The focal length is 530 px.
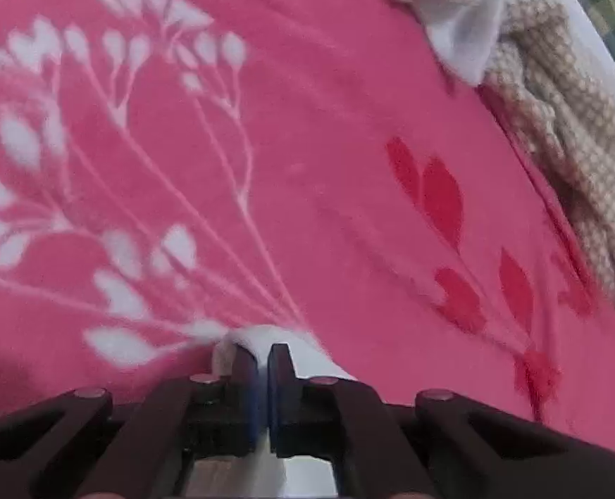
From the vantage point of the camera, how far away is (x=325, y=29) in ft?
1.01

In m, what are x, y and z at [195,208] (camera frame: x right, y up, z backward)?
(-0.044, 0.016, -0.207)

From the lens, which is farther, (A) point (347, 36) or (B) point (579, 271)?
(B) point (579, 271)

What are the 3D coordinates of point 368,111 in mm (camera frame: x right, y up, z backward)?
(37, 81, -306)

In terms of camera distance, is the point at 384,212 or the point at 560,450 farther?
the point at 384,212

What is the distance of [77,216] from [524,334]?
0.948ft

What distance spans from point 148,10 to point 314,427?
0.21 m

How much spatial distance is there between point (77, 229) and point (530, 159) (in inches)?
15.25

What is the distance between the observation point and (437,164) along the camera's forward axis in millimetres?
335

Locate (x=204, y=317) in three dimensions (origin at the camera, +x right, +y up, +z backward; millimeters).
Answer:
(-38, -25, -192)

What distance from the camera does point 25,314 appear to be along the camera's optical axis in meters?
0.15

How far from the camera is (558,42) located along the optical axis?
40.2cm

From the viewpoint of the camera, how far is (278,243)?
0.23 meters

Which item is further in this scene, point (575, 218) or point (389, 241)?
point (575, 218)

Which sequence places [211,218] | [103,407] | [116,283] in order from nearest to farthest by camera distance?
[103,407] → [116,283] → [211,218]

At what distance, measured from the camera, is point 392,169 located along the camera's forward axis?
0.30m

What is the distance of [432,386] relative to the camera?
0.26 m

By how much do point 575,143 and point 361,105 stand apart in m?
0.23

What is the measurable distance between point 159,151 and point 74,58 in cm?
5.4

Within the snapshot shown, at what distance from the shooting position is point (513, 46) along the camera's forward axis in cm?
42.4

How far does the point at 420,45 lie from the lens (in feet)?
1.25

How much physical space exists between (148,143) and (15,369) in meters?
0.10

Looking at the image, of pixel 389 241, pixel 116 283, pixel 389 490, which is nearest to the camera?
pixel 389 490
